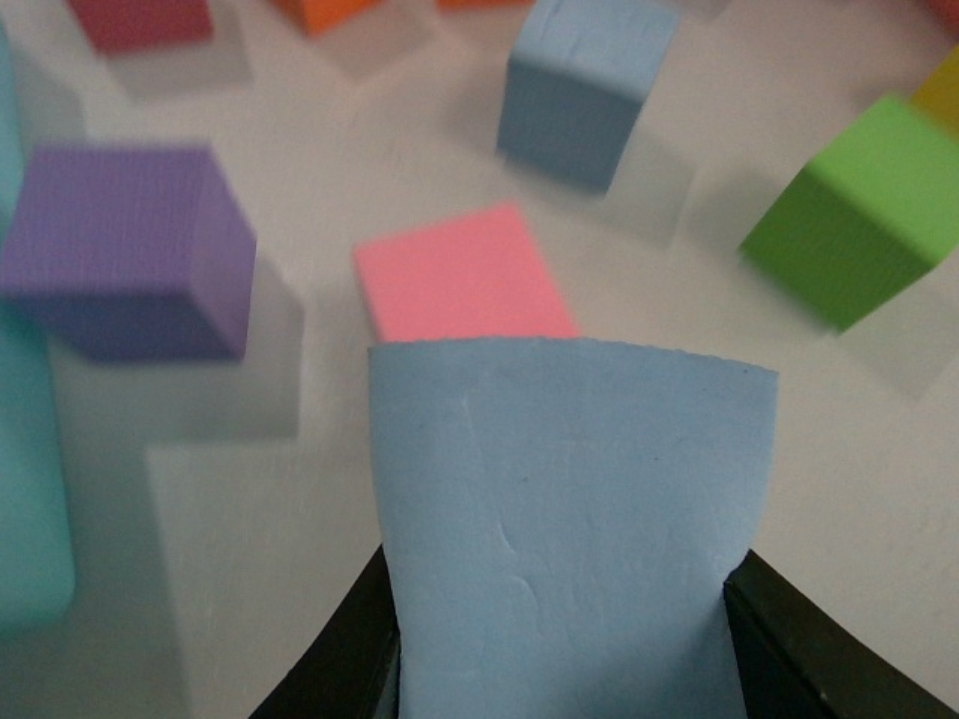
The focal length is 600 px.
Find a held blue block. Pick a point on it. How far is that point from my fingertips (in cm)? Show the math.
Where the fingertips would meet: pixel (531, 494), depth: about 10.2 cm
Held blue block: pixel (561, 517), depth: about 7.6 cm
Ahead = object depth - fingertip depth = 7.6 - 10.2 = -2.6 cm
Right of the fingertips: about 0.1 cm
Down from the fingertips: about -0.2 cm
Total distance = sqrt(ahead^2 + right^2 + down^2) = sqrt((-2.6)^2 + 0.1^2 + (-0.2)^2) = 2.6 cm
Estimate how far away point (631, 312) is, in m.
0.268
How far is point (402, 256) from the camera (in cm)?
19.5
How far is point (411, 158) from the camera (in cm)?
29.2
